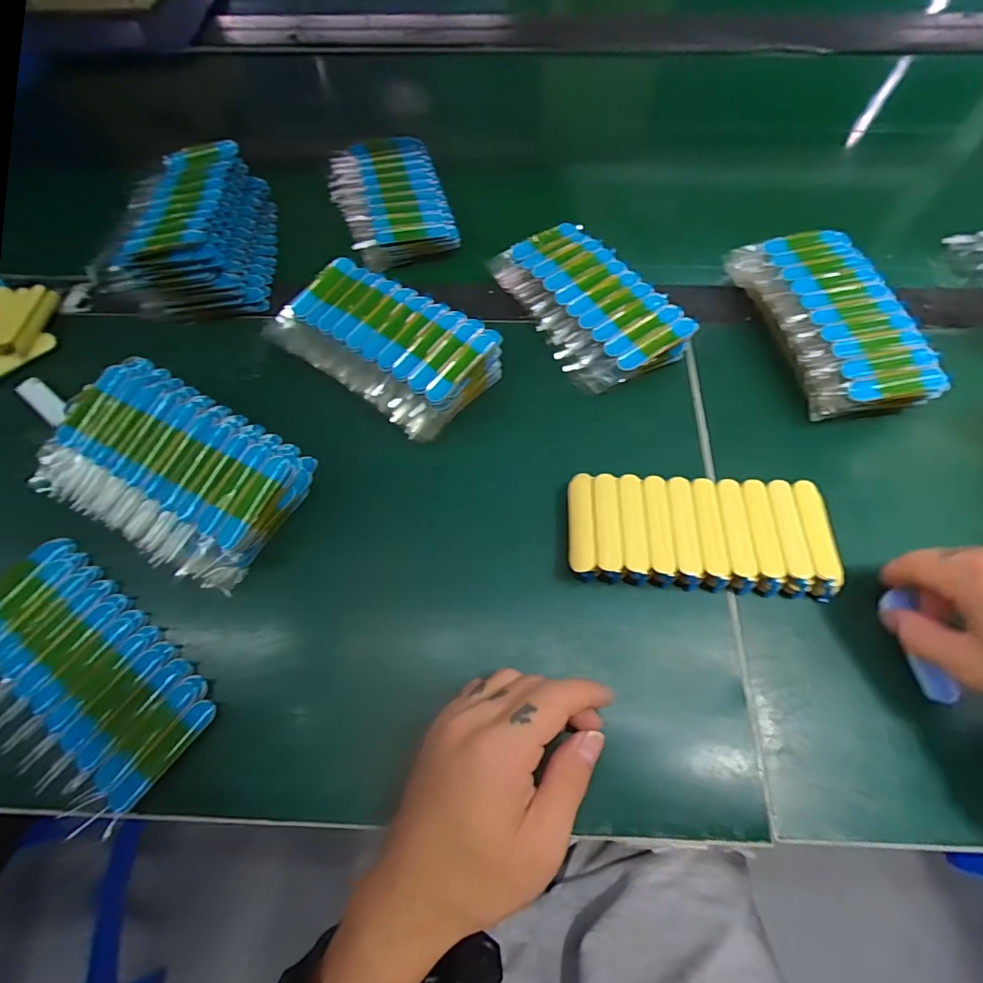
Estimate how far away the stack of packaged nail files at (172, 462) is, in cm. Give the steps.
Edge pixels: (57, 411), (270, 536)
Real size ≈ 15.9 cm
Size in pixels = sqrt((270 - 57)^2 + (536 - 411)^2) = 247 px
Focal length ≈ 500 px
Depth = focal length * real size / size in pixels = 500 * 15.9 / 247 = 32.2 cm
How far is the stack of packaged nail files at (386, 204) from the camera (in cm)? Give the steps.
Edge pixels: (369, 141), (412, 261)
Real size ≈ 11.8 cm
Size in pixels = sqrt((412 - 369)^2 + (261 - 141)^2) = 127 px
Depth = focal length * real size / size in pixels = 500 * 11.8 / 127 = 46.5 cm
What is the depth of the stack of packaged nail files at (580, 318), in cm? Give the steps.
Edge pixels: (515, 243), (653, 368)
Real size ≈ 14.5 cm
Size in pixels = sqrt((653 - 515)^2 + (368 - 243)^2) = 186 px
Depth = focal length * real size / size in pixels = 500 * 14.5 / 186 = 39.0 cm
